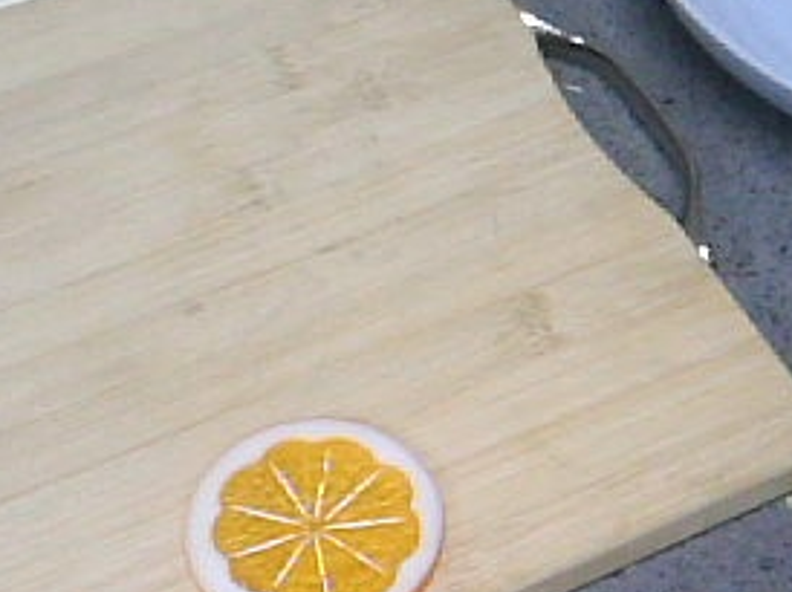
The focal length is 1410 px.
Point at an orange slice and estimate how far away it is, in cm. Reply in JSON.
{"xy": [319, 515], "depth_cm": 32.3}
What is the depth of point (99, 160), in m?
0.391
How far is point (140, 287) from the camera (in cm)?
36.6
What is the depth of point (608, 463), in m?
0.333
